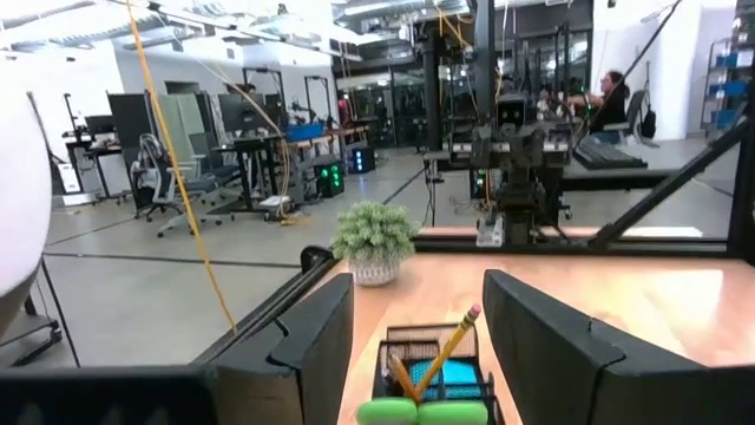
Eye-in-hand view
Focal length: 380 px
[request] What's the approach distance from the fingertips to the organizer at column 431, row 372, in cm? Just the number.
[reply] 14.6
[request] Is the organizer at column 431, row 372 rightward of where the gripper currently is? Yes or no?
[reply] Yes.
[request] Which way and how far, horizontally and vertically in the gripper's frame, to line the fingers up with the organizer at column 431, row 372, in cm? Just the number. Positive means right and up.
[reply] 2.9, -16.4
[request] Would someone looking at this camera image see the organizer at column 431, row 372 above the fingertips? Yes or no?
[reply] No.
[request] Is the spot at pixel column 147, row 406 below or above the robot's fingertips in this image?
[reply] Below.
